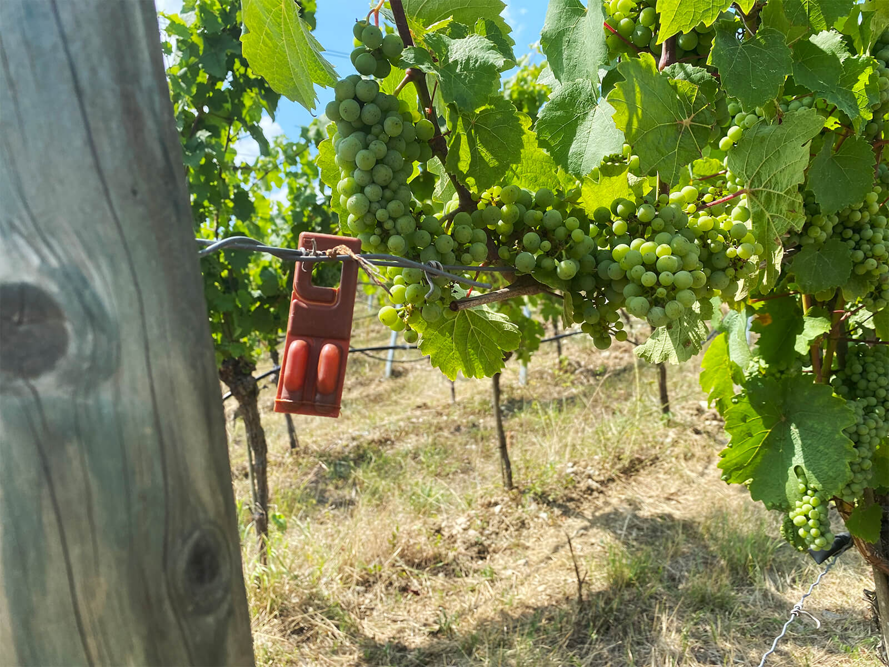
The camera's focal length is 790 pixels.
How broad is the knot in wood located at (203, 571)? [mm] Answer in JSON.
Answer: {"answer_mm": 28}
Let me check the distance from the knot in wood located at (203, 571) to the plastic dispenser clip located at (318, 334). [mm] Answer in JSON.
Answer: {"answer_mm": 205}
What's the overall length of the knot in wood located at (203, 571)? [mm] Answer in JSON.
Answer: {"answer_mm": 45}
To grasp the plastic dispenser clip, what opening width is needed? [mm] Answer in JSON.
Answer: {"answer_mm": 43}
